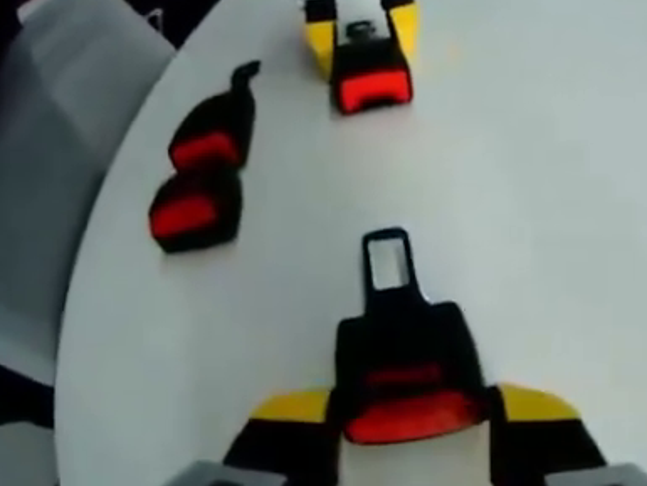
Measured from the camera, the closer of the spot at (577,305) and the spot at (246,269) is the spot at (577,305).
The picture puts the spot at (256,464) at a depth of 6.8 cm.
The picture puts the spot at (242,79) at a depth of 28.9 cm.
The spot at (543,41) has a depth from the camera of 23.6 cm.
The direct distance between the spot at (548,399) and the spot at (577,305) works out to 6.5 cm.
